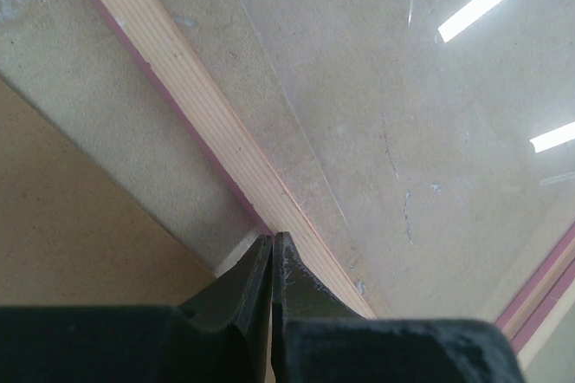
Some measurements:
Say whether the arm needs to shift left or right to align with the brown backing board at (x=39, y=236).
left
